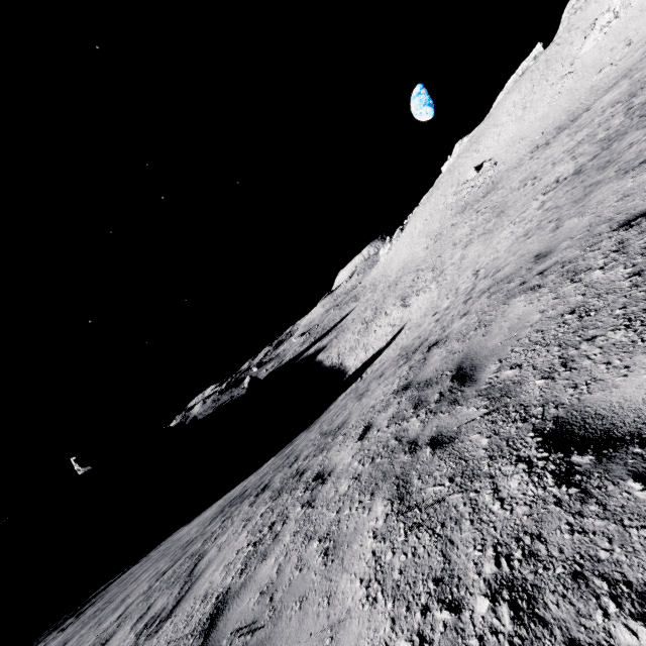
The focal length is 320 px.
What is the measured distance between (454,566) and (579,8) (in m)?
78.3

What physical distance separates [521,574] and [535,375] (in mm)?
1843

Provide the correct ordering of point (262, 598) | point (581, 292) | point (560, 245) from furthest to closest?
point (560, 245) → point (581, 292) → point (262, 598)

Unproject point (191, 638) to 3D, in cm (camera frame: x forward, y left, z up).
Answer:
(355, 145, -347)

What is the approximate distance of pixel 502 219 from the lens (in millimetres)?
25219

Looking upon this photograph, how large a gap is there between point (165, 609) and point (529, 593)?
6.77 meters

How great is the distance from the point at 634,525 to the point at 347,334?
52680 mm

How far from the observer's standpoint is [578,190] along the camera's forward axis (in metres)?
10.9

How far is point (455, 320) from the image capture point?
27.1ft

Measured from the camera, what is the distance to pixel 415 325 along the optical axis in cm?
2377

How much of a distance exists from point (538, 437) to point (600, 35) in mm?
59981

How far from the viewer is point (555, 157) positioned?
2509 cm

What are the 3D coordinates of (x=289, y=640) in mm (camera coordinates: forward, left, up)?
(2336, 245, -2296)

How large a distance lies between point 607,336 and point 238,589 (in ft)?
14.7

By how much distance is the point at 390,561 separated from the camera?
223cm

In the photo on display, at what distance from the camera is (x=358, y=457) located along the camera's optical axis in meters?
4.41

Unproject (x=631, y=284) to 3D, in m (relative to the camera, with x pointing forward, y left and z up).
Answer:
(2.96, -2.83, 0.36)

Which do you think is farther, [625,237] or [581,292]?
[625,237]

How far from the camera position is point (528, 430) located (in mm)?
2348

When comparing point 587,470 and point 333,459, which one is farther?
point 333,459

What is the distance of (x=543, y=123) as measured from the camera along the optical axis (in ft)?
137

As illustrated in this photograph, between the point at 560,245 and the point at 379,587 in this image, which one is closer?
the point at 379,587

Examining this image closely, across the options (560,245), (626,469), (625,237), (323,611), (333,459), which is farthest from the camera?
(560,245)
